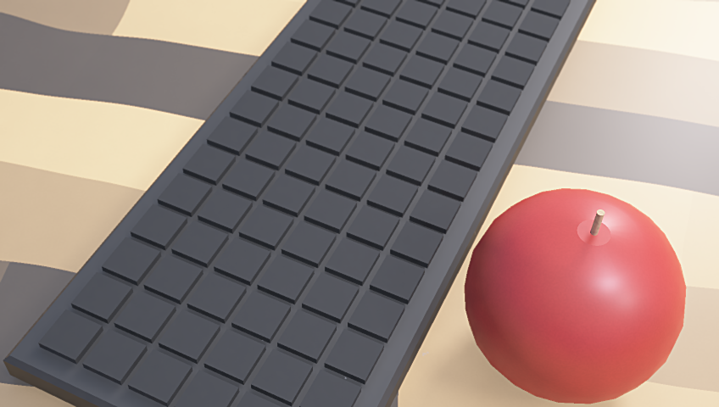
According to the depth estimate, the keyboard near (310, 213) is 37.8 cm from the camera.
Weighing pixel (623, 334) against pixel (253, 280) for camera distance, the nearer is pixel (623, 334).
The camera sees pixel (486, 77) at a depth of 43.9 cm.
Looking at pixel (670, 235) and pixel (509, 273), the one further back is pixel (670, 235).
